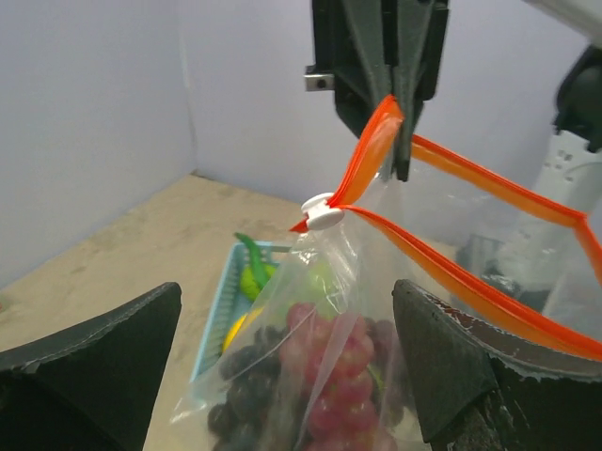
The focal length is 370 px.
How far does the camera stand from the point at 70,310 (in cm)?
57.6

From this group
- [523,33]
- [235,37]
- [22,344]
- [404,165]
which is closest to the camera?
[404,165]

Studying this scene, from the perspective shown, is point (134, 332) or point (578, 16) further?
point (578, 16)

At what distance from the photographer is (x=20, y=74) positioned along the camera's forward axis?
0.57 m

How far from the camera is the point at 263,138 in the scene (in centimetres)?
88.9

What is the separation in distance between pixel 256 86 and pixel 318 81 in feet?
2.17

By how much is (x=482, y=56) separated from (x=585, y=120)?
1.077 feet

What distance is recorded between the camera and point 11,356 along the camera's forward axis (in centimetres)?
7.5

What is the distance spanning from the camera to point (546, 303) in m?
0.46

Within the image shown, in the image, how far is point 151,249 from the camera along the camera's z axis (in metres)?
0.71

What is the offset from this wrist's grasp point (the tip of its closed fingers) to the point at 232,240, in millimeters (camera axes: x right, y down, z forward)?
(-142, -1, 606)

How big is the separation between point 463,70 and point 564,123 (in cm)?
31.9

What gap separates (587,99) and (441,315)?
376mm

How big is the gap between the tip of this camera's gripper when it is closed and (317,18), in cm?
14.9

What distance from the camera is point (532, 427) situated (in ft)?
0.20

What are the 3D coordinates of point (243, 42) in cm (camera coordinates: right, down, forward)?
(-13.6, -40.4, 78.9)

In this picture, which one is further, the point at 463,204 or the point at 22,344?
the point at 463,204

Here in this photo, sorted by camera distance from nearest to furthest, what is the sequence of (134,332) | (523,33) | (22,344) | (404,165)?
1. (134,332)
2. (404,165)
3. (22,344)
4. (523,33)

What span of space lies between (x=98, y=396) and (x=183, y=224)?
0.74m

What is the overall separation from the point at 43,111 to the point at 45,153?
0.07 metres

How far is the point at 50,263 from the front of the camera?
2.178 feet

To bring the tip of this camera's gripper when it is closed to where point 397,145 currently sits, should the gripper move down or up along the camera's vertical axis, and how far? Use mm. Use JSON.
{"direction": "up", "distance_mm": 62}

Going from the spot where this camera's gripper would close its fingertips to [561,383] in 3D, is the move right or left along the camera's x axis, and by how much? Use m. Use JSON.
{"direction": "right", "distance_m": 0.046}

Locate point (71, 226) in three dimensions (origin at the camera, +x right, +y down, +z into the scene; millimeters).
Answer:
(-456, -3, 706)

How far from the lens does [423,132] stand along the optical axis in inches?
28.80

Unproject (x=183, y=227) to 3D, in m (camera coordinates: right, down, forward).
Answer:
(-0.260, -0.002, 0.778)

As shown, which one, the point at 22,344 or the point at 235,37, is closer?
the point at 22,344
